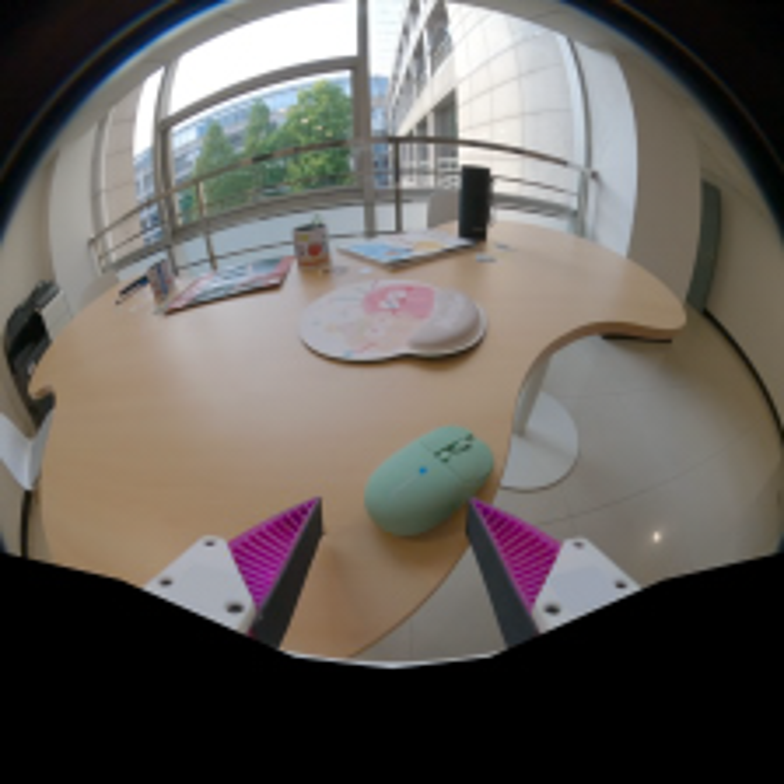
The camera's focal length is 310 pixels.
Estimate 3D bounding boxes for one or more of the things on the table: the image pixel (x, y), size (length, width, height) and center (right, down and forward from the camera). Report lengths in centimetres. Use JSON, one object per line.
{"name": "green computer mouse", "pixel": [435, 474], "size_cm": [9.1, 5.2, 3.5], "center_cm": [2.7, 6.2, 20.1]}

